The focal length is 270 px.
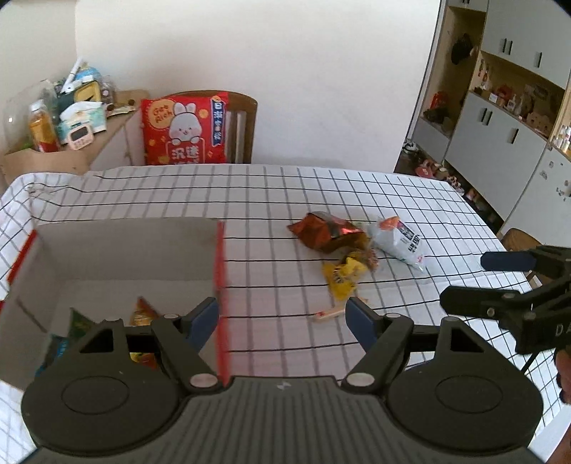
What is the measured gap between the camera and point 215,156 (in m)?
1.02

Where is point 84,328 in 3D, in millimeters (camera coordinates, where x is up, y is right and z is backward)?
(-106, -231, -233)

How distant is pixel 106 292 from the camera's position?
31.0cm

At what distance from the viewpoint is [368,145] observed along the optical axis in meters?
1.27

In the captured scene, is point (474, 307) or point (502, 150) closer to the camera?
point (474, 307)

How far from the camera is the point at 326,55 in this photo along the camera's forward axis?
3.032 ft

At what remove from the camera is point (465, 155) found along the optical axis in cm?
198.9

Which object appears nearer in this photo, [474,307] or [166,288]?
[474,307]

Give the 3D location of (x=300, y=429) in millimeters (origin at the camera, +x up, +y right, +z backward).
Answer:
(-39, 4, -44)

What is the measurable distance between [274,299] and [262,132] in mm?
980

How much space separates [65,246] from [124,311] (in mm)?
123

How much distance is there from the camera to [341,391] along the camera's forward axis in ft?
0.18

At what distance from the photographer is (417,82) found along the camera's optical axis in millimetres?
1032

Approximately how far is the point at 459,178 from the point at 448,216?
7.177 ft

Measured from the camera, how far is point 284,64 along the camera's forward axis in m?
0.94

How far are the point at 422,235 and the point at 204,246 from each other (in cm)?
40.8

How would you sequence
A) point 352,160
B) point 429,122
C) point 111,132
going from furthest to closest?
1. point 429,122
2. point 352,160
3. point 111,132

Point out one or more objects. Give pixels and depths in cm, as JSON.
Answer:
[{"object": "white checked cloth", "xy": [286, 186], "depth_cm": 53.8}, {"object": "rabbit", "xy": [186, 130], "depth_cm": 91.6}, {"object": "crumpled red-brown packet", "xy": [328, 234], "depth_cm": 37.9}, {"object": "thin pale stick-shaped snack", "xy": [330, 314], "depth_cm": 33.4}, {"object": "yellow packet", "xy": [343, 273], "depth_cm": 35.3}, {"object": "white packet", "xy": [400, 243], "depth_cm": 39.6}]
